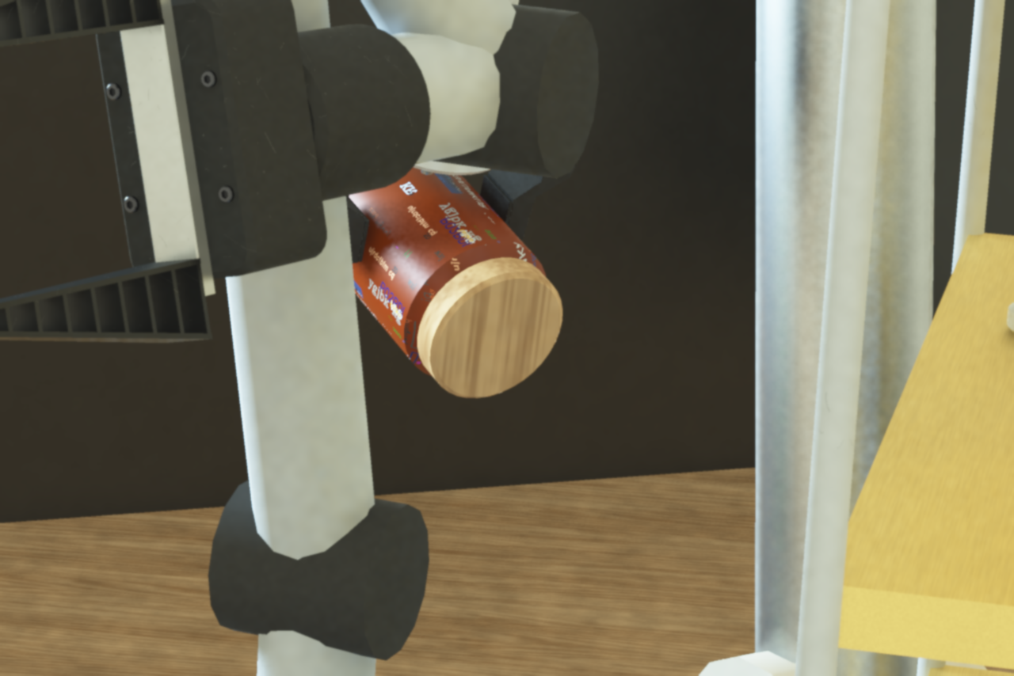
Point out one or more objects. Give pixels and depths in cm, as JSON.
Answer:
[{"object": "jar", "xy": [455, 285], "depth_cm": 137.8}]

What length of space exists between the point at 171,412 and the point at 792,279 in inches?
135.01

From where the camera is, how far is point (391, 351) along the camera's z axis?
183.79 inches

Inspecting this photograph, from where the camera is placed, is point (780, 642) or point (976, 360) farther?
point (780, 642)

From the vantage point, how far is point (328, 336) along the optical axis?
1.139 meters

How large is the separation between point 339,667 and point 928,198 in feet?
0.869

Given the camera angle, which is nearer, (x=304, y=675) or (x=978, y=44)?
(x=978, y=44)

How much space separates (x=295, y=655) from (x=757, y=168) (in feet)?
0.778

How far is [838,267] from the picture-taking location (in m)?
0.754

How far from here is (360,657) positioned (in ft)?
3.939

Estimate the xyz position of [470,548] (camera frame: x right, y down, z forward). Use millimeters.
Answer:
(-48, 280, 4520)

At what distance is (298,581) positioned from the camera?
118.0 cm

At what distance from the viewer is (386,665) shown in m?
4.084

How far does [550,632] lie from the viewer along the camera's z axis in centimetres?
422.1

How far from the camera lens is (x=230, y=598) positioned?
1.193 m

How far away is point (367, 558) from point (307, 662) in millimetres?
49

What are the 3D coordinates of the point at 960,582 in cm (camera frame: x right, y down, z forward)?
(10.5, 5.6, 78.3)
